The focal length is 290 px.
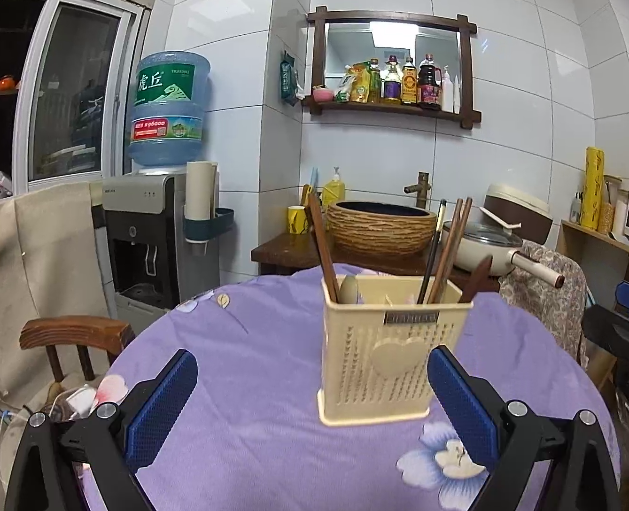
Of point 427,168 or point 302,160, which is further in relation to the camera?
point 302,160

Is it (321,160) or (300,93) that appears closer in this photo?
(300,93)

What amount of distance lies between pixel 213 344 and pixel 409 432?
30.4 centimetres

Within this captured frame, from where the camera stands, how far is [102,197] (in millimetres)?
772

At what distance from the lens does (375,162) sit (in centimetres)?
119.5

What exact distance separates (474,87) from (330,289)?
1257 mm

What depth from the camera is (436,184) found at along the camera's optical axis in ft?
3.763

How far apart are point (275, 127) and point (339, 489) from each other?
3.427 feet

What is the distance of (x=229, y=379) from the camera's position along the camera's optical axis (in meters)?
0.340

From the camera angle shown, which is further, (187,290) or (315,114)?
(315,114)

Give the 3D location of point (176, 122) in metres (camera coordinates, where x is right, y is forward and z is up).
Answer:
(-0.416, 0.735, 0.408)

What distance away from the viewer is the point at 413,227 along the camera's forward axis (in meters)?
0.831

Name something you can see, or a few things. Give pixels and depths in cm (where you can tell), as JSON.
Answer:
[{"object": "pale spoon", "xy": [348, 289], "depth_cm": 30.1}, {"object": "basin", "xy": [382, 228], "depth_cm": 83.0}, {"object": "wooden chair", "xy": [78, 334], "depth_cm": 37.5}, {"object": "purple flowered tablecloth", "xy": [257, 374], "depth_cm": 35.7}, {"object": "water dispenser", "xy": [158, 232]}, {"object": "cream perforated utensil holder", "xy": [388, 354], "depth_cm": 25.0}]

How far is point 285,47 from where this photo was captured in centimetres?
90.8

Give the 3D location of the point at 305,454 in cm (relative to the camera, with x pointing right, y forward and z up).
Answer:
(-0.9, 23.9, -19.9)

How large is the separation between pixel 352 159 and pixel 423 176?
32.3 centimetres

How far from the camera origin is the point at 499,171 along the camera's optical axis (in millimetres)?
1047

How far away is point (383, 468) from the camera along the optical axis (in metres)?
0.222
